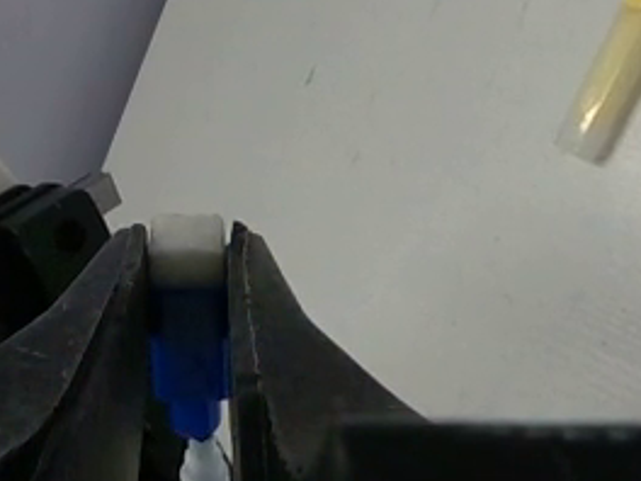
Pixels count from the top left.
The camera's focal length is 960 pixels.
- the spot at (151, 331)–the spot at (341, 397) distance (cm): 6
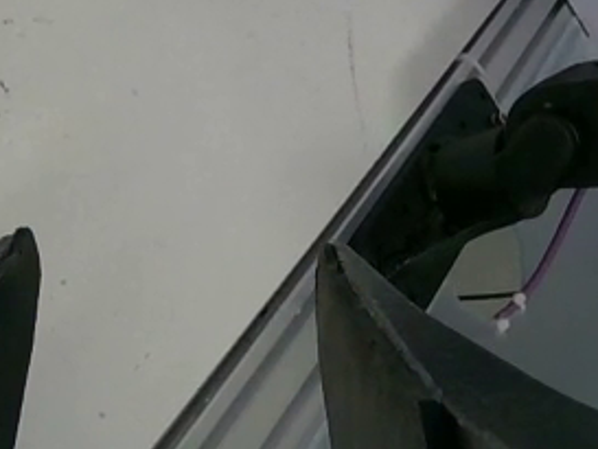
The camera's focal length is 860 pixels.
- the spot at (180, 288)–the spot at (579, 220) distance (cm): 41
